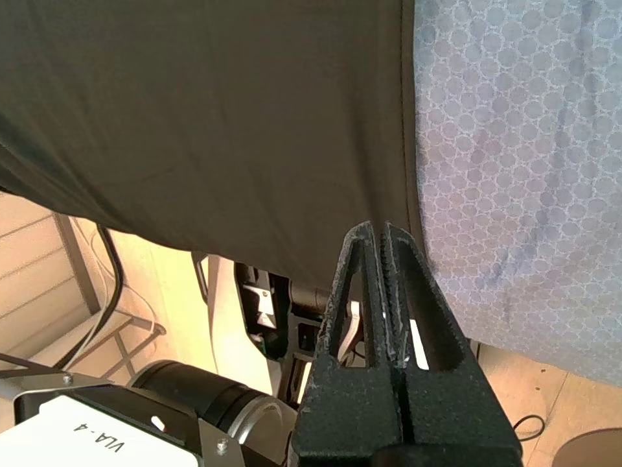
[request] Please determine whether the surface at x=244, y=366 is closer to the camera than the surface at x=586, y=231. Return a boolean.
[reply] False
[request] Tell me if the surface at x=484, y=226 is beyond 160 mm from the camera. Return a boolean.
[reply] True
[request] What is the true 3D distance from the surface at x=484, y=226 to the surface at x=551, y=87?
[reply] A string stretched from the surface at x=484, y=226 to the surface at x=551, y=87 would measure 72 mm.
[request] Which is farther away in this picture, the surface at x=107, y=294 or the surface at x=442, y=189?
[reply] Out of the surface at x=107, y=294 and the surface at x=442, y=189, the one further from the camera is the surface at x=107, y=294.
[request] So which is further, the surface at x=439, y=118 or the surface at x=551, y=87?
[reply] Of the pair the surface at x=439, y=118 and the surface at x=551, y=87, the one farther out is the surface at x=439, y=118.
